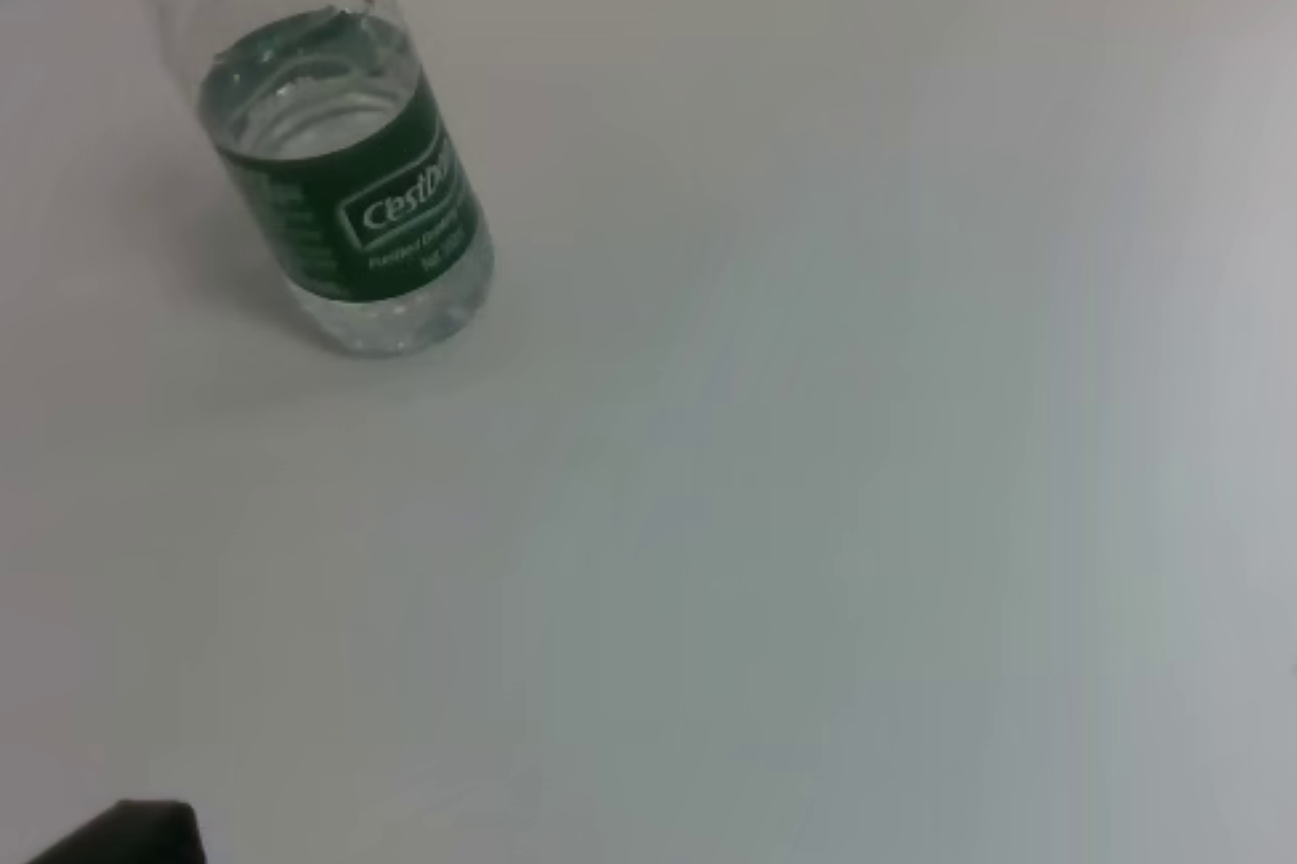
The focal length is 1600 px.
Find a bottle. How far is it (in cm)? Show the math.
Pixel: (336, 176)
Opposite edges: (213, 149), (422, 62)
Apparent size = sqrt((422 - 213)**2 + (149 - 62)**2) = 226 px
Real size ~ 5.8 cm
Depth = focal length * real size / apparent size = 1600 * 5.8 / 226 = 41.1 cm
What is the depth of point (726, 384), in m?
0.463
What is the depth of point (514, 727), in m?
0.400
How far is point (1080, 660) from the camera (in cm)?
40.0
